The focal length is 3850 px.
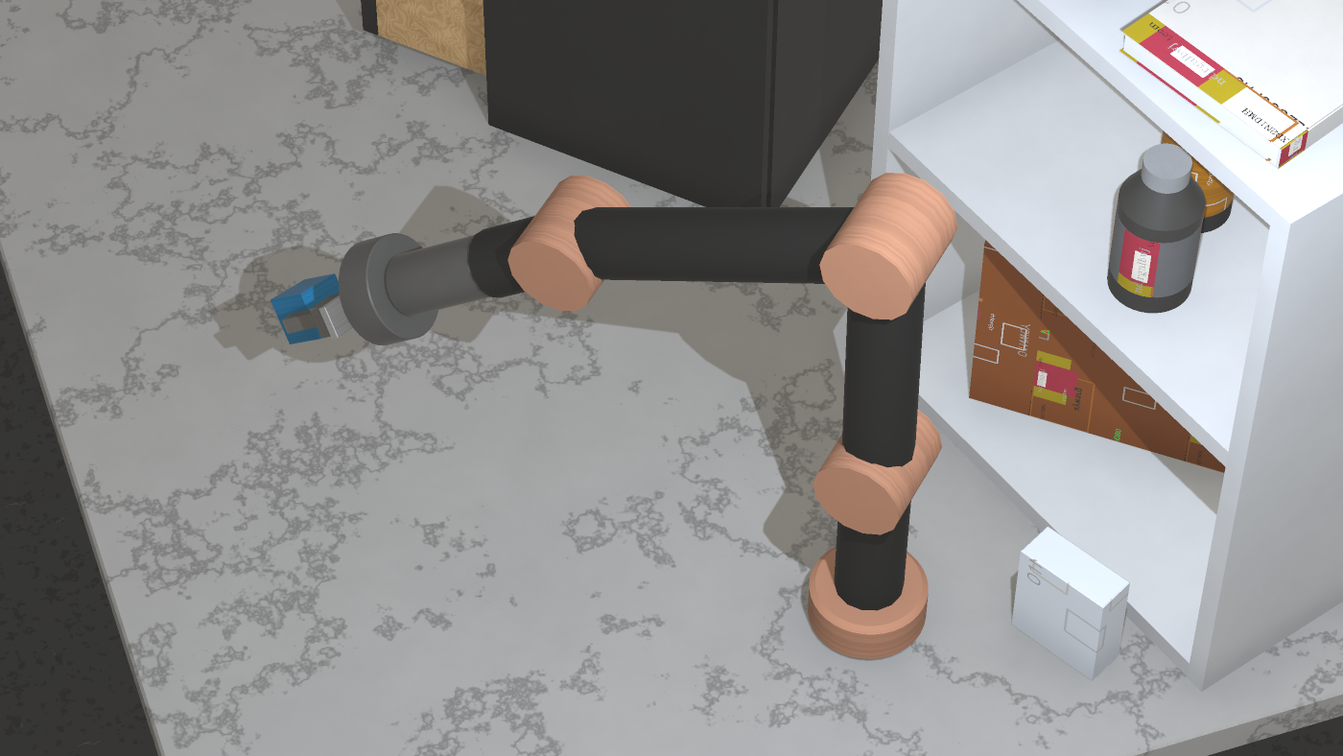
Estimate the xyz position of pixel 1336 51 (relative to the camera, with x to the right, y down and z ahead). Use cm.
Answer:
(38.7, -19.0, 223.9)

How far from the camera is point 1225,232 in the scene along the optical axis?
2.47 metres

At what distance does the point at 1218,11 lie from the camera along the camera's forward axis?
2260 millimetres

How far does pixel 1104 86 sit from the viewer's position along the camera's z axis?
255.0cm

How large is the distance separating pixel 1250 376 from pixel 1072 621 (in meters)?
0.28

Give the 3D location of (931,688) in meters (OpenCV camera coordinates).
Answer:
(0.171, 0.203, 2.522)

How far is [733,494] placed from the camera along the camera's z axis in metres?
2.62

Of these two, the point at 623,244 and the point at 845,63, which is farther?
the point at 845,63

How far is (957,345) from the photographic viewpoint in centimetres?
269.3

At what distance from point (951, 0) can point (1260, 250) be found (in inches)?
10.01

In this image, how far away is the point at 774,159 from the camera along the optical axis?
274.3cm

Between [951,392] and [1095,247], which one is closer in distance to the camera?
[1095,247]

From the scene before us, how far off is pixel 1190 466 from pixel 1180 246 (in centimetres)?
28.8

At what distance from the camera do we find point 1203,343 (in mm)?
2406

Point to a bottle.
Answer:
(1157,232)

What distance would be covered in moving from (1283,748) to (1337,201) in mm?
1157

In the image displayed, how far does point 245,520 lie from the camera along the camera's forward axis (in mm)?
2609

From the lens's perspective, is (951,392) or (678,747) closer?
(678,747)
